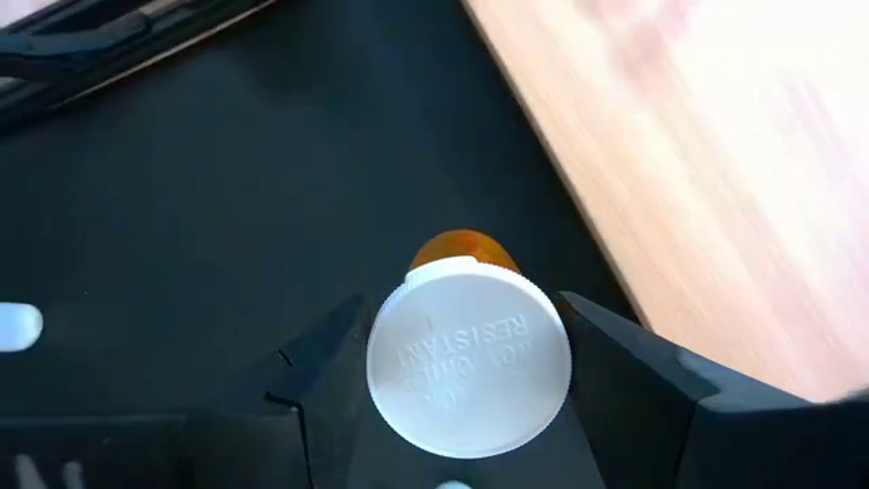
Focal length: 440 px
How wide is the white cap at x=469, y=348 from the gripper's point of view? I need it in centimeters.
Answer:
4.3cm.
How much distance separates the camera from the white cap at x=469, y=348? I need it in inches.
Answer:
3.6in.
